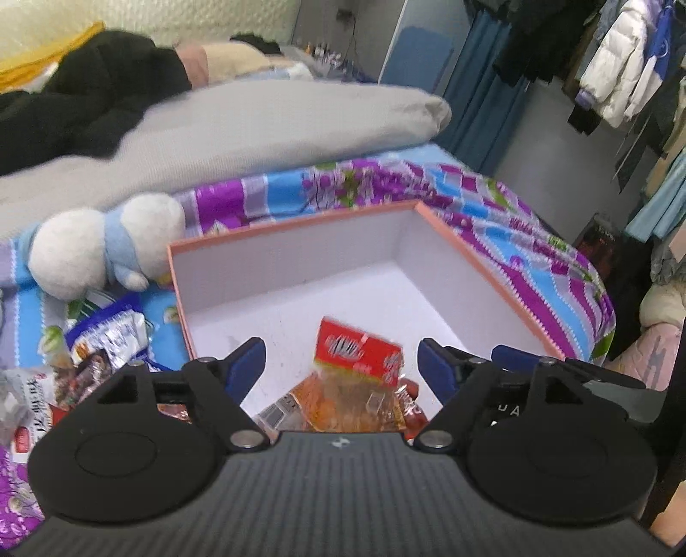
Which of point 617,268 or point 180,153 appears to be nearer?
point 180,153

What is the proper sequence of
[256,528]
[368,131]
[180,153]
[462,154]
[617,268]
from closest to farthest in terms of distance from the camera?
[256,528] → [180,153] → [368,131] → [617,268] → [462,154]

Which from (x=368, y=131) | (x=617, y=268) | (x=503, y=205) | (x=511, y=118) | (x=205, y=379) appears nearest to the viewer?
(x=205, y=379)

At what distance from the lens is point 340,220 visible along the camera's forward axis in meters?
0.391

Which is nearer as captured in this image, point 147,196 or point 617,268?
point 147,196

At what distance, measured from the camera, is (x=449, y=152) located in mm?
2371

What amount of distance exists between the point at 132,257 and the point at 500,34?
2444 millimetres

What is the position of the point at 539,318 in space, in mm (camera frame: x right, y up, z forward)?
(358, -88, 503)

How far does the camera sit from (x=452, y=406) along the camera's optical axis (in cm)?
7.4

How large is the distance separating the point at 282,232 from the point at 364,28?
198.2cm

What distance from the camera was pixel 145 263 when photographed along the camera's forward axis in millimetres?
327

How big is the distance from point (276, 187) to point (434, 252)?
0.265 metres

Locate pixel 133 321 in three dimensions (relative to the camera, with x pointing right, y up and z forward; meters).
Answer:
(-0.240, -0.060, 0.308)

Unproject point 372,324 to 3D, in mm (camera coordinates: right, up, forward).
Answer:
(40, -73, 431)

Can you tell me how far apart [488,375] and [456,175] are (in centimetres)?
79.2

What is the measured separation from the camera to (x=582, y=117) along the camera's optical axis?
1187 millimetres

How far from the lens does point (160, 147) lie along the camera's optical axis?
1.640ft

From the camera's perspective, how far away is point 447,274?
0.430 m

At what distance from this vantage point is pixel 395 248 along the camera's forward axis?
0.498 metres

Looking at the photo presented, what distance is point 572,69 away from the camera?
40.52 inches

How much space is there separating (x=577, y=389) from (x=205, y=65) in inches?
44.77

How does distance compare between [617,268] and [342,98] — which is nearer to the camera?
[342,98]

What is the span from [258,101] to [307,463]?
0.820m
